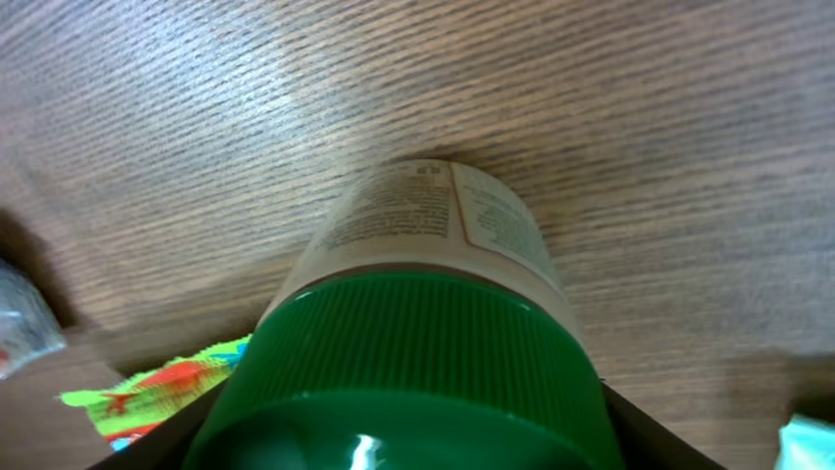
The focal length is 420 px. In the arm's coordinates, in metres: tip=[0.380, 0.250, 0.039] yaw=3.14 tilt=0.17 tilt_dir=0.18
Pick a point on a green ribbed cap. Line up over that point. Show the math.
Green ribbed cap: at (418, 353)
Where the gripper would land: (440, 270)
Error right in the image ≈ 0.005 m, after correcting for the viewing angle (in raw pixels, the point is left of the landing spot)
Error up in the image ≈ 0.033 m, after correcting for the viewing angle (in raw pixels, the point is below the landing spot)
Image right, in the arm's axes = (cos(yaw), sin(yaw)) = (cos(3.14), sin(3.14)) = (-1.000, 0.002)
Image up, in the arm's axes = (-sin(yaw), cos(yaw)) = (-0.002, -1.000)
Move = error right * image right + error up * image up = 0.005 * (-1.000, 0.002) + 0.033 * (-0.002, -1.000) = (-0.005, -0.033) m
New position = tip + move = (0.380, 0.250) + (-0.005, -0.033) = (0.375, 0.217) m
Distance to move = sqrt((-0.005)^2 + (-0.033)^2) = 0.033 m
Lined up before moving (within 0.02 m)? 0.033 >= 0.02, so no
